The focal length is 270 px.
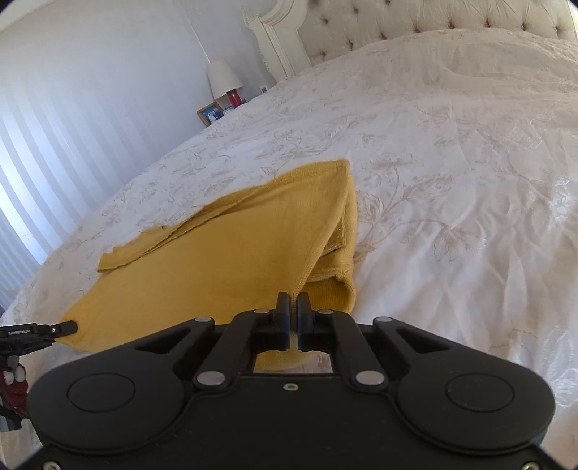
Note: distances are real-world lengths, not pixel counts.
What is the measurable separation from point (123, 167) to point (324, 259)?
5.276 ft

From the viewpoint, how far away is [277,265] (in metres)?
0.21

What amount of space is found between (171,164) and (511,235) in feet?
2.87

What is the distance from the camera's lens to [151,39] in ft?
4.15

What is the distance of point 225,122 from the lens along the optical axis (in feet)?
3.12

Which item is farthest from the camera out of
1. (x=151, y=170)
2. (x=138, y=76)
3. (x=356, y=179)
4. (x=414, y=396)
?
(x=138, y=76)

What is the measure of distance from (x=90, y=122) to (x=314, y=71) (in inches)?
50.60

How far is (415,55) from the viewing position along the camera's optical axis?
24.52 inches

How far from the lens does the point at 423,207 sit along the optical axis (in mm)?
239

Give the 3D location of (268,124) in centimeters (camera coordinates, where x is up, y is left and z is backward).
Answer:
(32.3, 6.5, -72.2)

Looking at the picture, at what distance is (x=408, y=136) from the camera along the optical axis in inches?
14.15

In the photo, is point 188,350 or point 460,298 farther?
point 460,298

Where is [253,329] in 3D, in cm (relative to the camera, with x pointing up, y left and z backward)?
(-3.1, 1.3, -8.5)

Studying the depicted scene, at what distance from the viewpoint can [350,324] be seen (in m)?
0.09

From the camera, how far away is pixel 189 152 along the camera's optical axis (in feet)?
2.69

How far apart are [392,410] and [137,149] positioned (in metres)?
1.76

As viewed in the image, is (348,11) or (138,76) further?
(138,76)
